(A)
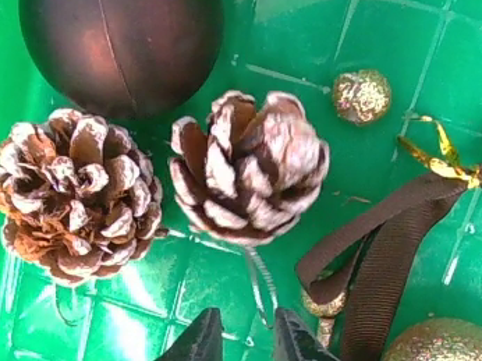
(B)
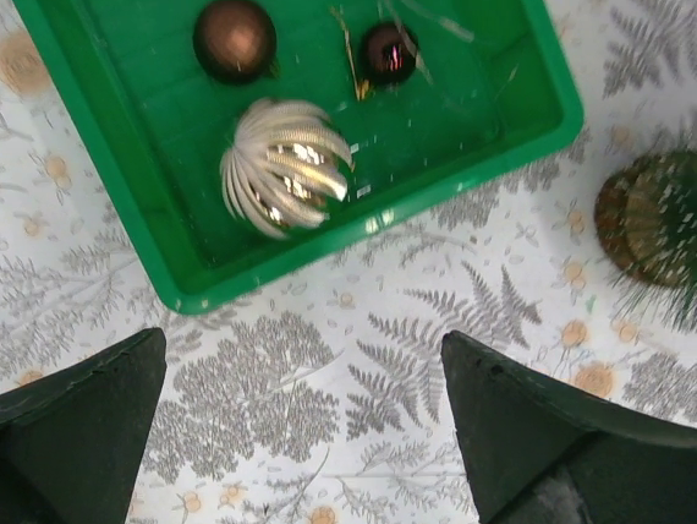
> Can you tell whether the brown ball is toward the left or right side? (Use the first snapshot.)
left
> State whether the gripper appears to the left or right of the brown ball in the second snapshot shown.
right
